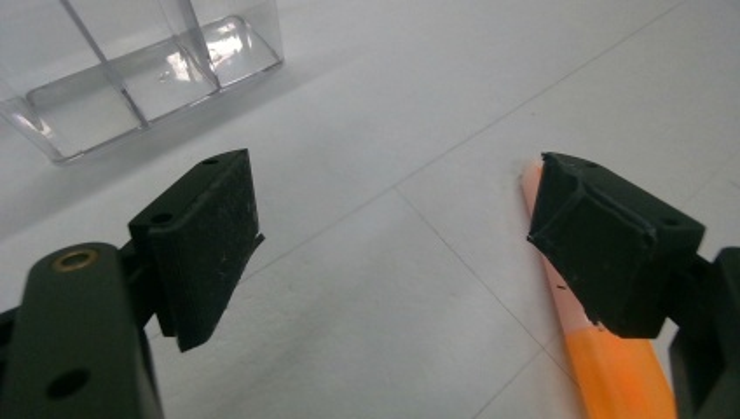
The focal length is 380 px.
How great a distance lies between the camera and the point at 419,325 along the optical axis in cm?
14.9

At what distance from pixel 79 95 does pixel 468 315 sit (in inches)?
8.75

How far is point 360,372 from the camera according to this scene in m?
0.139

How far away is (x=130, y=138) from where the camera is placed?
18.5 cm

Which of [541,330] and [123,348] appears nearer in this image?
[123,348]

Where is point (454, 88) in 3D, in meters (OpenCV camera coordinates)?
(0.048, -0.069, 0.216)

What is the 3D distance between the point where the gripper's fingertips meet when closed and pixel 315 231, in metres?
0.067

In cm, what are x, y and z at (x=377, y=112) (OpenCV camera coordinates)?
(0.4, -5.2, 20.4)

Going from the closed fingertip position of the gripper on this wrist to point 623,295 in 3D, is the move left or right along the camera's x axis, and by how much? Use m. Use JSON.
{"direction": "right", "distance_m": 0.046}

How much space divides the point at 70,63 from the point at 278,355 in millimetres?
200

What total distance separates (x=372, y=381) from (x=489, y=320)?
52mm

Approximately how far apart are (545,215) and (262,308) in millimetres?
108

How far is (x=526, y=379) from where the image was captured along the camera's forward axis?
0.464 feet

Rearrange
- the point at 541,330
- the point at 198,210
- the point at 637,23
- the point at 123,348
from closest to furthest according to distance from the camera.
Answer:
the point at 123,348 → the point at 198,210 → the point at 541,330 → the point at 637,23

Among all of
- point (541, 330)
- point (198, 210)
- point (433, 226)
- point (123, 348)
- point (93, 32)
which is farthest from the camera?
point (93, 32)

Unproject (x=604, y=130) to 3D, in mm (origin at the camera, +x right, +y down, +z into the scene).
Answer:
(129, -44, 207)

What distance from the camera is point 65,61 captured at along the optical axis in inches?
8.20

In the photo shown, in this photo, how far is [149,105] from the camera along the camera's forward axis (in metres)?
0.196

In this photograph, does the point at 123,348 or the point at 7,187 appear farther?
the point at 7,187

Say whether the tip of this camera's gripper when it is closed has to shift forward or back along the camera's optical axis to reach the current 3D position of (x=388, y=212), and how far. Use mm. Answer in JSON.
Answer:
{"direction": "forward", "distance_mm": 66}

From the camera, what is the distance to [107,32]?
223mm

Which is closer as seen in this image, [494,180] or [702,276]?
[702,276]

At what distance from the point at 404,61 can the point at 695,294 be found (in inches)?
7.58

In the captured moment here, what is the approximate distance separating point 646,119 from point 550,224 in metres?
0.170

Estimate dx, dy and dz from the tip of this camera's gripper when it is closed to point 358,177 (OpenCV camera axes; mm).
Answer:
(-10, -11, 75)

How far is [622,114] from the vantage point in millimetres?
214

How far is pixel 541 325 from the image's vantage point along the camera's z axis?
152mm
